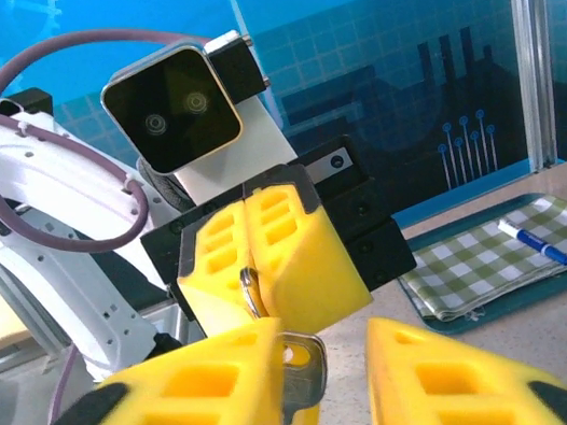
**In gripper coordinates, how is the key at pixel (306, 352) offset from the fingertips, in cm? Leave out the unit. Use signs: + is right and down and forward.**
(-0.4, 1.0, 0.5)

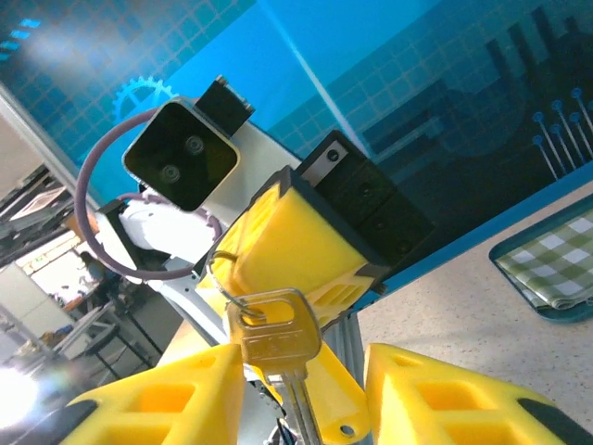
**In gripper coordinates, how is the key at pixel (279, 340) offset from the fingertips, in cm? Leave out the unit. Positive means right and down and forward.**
(-0.6, -0.8, -0.1)

